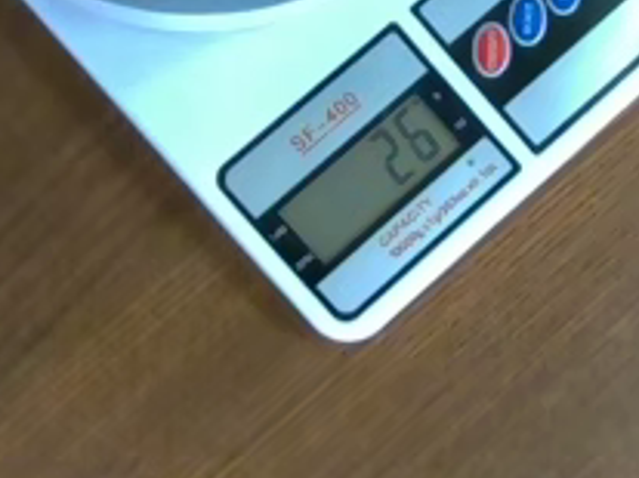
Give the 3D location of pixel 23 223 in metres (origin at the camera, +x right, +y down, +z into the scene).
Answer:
(-0.086, -0.005, 0.308)

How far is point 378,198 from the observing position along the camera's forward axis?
0.28 m

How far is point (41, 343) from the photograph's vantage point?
0.30m

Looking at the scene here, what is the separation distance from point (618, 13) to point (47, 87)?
0.17 m

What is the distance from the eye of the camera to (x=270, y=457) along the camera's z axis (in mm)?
294

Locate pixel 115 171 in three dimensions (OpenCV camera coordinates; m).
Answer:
(-0.059, -0.020, 0.308)

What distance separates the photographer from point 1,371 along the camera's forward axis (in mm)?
302

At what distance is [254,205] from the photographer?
283mm

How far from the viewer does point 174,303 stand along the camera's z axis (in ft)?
0.99

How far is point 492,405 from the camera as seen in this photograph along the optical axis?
0.29m

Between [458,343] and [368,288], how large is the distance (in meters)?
0.03

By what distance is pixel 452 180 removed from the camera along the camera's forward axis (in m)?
0.28

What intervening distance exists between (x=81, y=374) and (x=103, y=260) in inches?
1.32

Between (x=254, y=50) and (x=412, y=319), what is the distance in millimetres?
90

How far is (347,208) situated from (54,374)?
0.10m

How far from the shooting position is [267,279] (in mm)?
301

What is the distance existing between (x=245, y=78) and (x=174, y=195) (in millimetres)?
44

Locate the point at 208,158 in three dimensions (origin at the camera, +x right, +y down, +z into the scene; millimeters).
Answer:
(-30, -22, 284)
